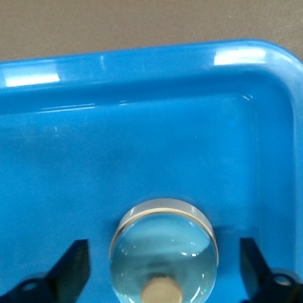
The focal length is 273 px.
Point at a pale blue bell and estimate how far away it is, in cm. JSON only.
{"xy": [164, 257], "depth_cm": 13.2}
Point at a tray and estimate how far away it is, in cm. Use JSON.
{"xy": [167, 123], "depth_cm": 15.2}
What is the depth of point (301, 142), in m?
0.129
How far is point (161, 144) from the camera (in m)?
0.155
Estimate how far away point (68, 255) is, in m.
0.131
